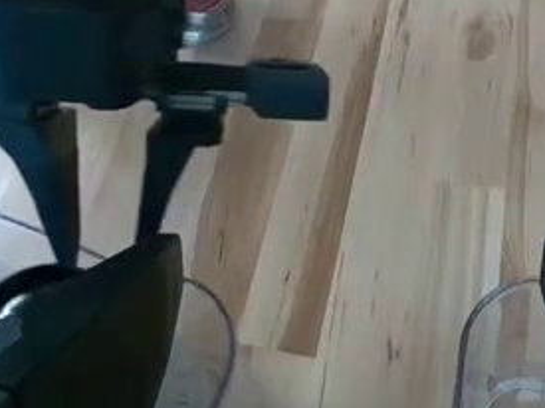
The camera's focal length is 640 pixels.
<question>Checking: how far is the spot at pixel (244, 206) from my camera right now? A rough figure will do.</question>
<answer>39 cm</answer>
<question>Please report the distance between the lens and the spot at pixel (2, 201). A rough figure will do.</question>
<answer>43 cm</answer>
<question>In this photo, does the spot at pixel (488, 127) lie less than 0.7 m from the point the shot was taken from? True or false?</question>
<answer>true</answer>
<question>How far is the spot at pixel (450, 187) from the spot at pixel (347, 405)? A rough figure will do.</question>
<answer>13 cm</answer>
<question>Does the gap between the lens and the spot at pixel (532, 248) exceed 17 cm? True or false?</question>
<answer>true</answer>
